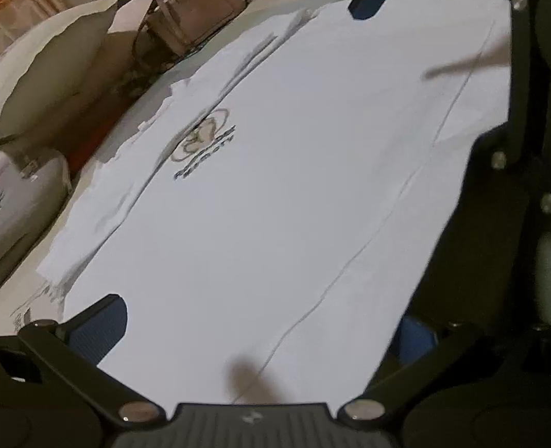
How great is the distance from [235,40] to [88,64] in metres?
0.390

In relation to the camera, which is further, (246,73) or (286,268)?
(246,73)

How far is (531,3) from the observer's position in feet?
0.312

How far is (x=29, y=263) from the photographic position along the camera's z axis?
1.676ft

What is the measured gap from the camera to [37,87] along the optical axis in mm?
613

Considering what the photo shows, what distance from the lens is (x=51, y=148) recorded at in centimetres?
76.2

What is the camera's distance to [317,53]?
0.344 metres

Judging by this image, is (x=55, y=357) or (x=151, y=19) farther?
(x=151, y=19)

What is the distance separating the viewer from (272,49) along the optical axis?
1.406 feet

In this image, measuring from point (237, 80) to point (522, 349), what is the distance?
414 mm

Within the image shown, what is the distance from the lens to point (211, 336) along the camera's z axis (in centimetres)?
19.4

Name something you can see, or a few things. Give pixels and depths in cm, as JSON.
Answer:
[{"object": "cream pillow", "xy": [45, 78], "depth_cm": 61.9}, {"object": "printed chest logo", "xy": [201, 138], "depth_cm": 37.3}]

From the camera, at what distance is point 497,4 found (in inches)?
8.77

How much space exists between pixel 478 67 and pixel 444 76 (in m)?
0.024

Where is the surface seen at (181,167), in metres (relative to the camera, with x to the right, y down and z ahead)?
(-0.090, -0.054, 0.358)

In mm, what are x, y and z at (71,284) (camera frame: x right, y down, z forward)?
(-207, 64, 352)

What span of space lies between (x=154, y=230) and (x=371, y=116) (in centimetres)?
19.4

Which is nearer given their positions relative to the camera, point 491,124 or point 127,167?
point 491,124
